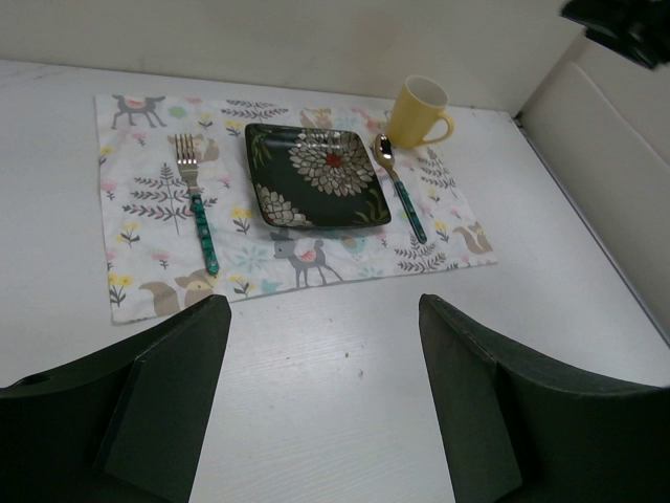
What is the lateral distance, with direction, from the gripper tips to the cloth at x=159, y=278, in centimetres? Left by 19.3 centimetres
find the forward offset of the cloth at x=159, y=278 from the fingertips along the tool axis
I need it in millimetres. 188 millimetres
